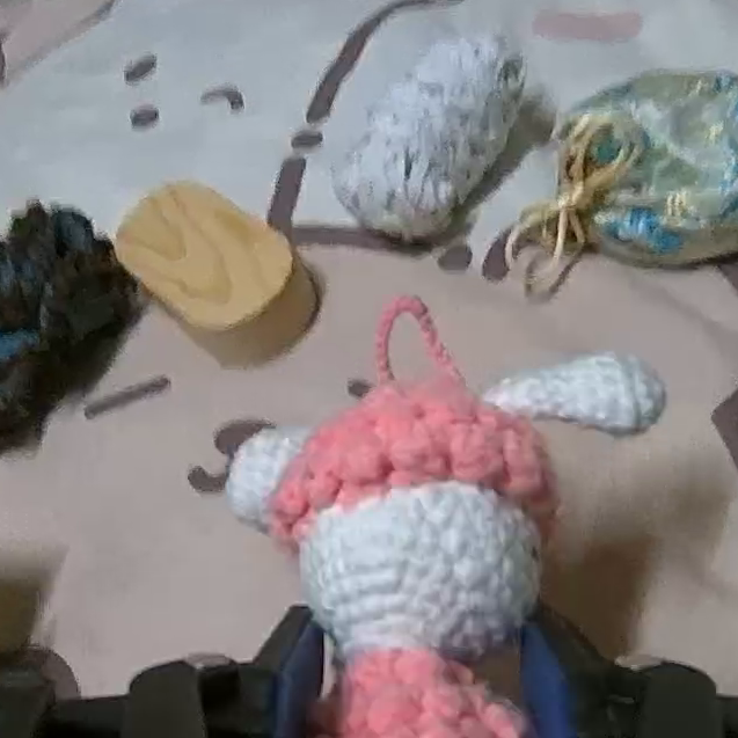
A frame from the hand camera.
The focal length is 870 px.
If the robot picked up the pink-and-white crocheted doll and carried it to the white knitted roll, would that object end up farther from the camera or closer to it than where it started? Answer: farther
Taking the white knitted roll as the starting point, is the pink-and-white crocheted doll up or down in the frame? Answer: down
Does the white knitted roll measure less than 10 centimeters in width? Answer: yes
